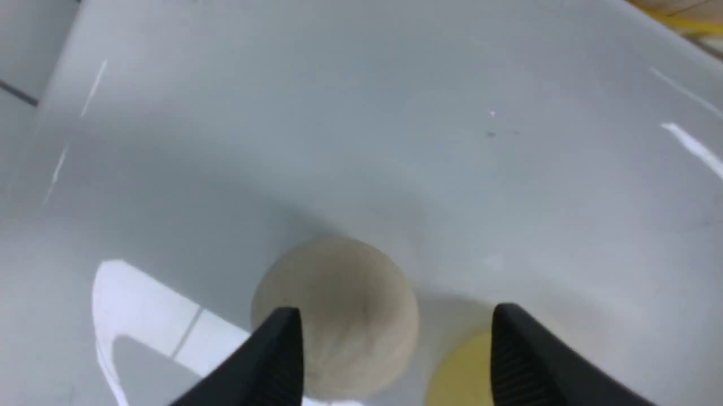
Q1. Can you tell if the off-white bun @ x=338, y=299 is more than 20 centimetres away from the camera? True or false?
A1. false

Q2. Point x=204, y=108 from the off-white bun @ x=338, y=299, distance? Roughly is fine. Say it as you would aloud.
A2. eight centimetres

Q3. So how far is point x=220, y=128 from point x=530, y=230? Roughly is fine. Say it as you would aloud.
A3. twelve centimetres

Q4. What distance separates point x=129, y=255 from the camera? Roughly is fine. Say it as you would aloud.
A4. nineteen centimetres

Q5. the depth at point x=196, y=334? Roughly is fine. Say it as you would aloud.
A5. twenty centimetres

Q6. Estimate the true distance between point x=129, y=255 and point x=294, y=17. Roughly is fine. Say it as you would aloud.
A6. eleven centimetres

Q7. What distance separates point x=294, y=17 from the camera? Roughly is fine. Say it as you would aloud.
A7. eighteen centimetres

